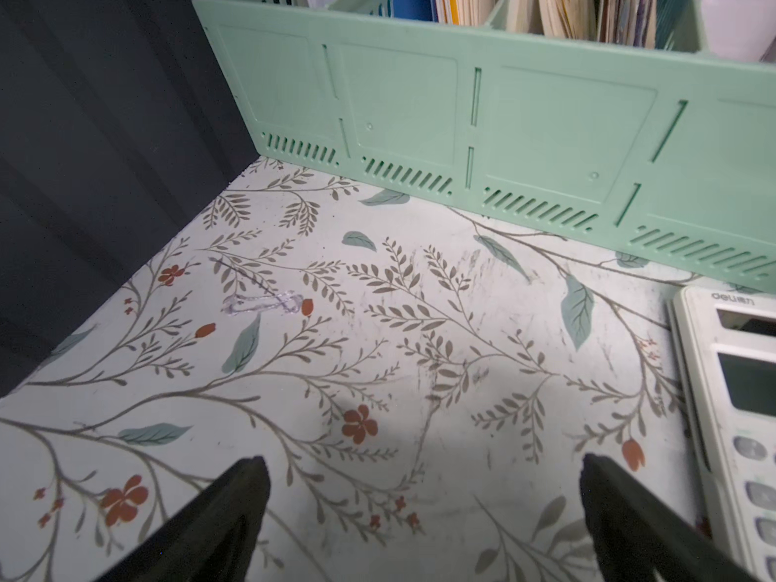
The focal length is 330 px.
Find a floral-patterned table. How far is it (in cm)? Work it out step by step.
Pixel: (407, 323)
Endpoints: (38, 368), (675, 370)
Size in the image = √((675 - 38)² + (370 - 368)²) = 637 px
Physical size ≈ 29.4 cm
Distance from the camera = focal length × physical size / size in the image = 330 × 29.4 / 637 = 15.2 cm
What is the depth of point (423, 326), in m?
0.162
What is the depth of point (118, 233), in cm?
21.4
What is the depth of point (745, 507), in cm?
11.0
